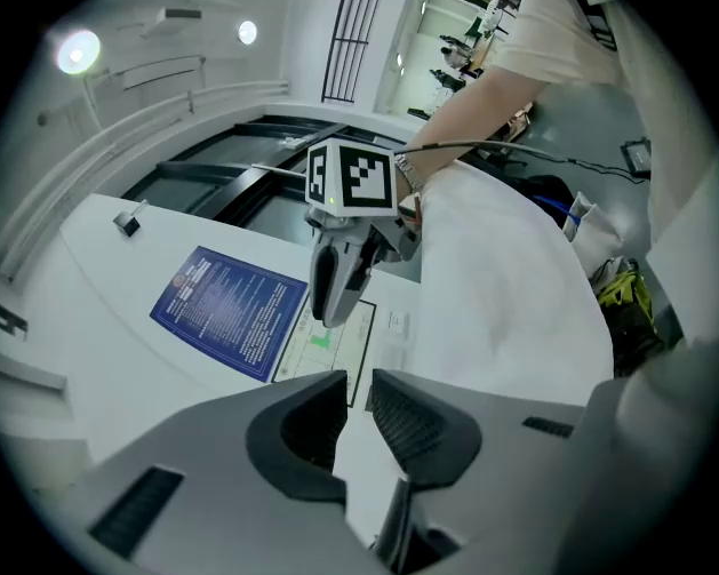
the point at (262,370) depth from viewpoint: 372 mm
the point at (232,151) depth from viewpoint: 1762 mm
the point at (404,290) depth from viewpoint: 589 mm
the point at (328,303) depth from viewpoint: 188 mm
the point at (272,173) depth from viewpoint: 1250 mm
